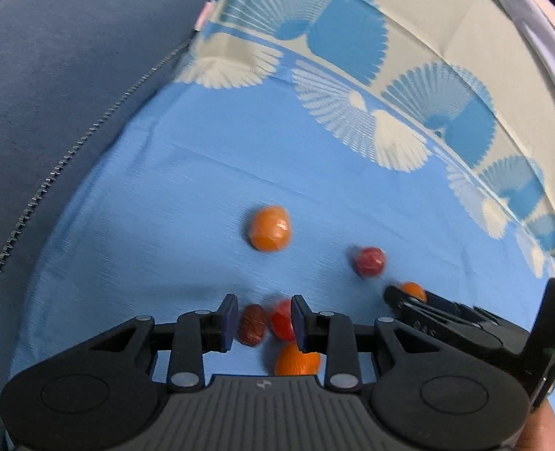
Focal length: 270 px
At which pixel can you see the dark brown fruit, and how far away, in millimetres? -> [252, 323], 188 millimeters
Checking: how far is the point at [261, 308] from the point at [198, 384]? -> 145 millimeters
